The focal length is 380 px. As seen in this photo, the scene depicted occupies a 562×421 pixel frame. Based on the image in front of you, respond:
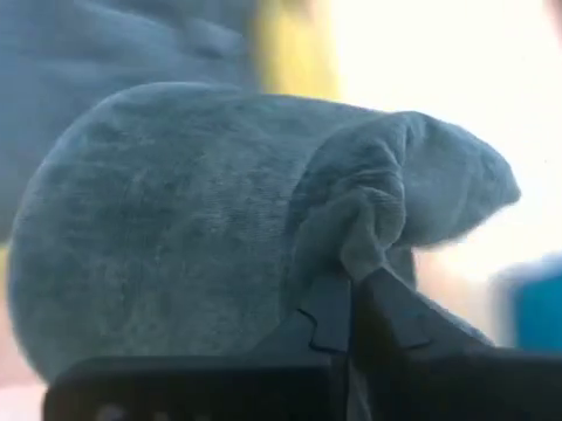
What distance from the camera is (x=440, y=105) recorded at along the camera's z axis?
0.321 m

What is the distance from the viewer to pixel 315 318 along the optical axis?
6.9 centimetres

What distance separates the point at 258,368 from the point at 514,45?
44.9 centimetres

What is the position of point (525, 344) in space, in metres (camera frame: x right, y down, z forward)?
(0.177, 0.097, 0.257)

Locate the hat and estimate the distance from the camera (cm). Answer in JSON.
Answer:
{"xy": [177, 222], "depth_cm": 12.1}

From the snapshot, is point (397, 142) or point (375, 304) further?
point (397, 142)

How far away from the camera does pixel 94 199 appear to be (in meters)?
0.126

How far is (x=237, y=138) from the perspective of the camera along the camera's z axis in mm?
127

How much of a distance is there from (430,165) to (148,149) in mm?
93

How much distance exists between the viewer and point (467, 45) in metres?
0.349

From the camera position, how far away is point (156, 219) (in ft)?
0.402

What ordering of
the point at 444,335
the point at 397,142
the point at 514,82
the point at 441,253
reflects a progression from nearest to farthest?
the point at 444,335 < the point at 397,142 < the point at 441,253 < the point at 514,82

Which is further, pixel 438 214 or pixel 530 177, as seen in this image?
pixel 530 177

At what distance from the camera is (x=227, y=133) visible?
128mm

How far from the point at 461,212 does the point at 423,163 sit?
25mm

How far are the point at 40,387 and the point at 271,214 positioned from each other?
0.177 metres

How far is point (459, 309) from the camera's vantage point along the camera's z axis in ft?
0.889

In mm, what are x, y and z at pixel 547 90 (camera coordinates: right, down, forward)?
(270, -122, 359)
